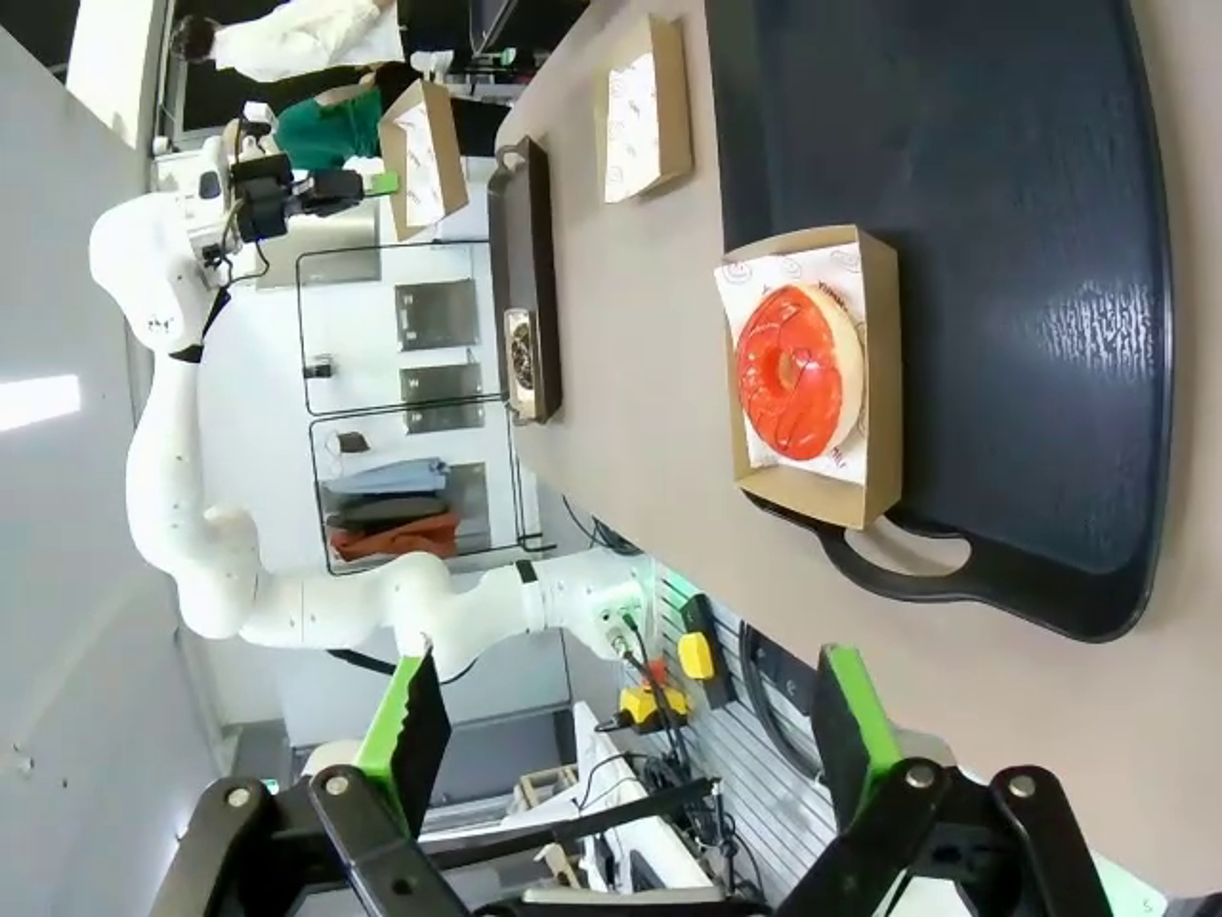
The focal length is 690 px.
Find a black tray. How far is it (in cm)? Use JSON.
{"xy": [978, 132], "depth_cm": 24.5}
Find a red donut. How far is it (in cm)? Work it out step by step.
Position in the image: (799, 358)
Edges: (792, 285), (809, 460)
Apparent size = √((809 − 792)² + (460 − 285)²) = 176 px
Actual size ≈ 9.2 cm
Depth = focal length × actual size / apparent size = 690 × 9.2 / 176 = 36.1 cm
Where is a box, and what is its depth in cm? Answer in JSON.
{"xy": [417, 134], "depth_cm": 60.8}
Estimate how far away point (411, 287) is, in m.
3.896
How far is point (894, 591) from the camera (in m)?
0.296
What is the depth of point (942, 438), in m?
0.303
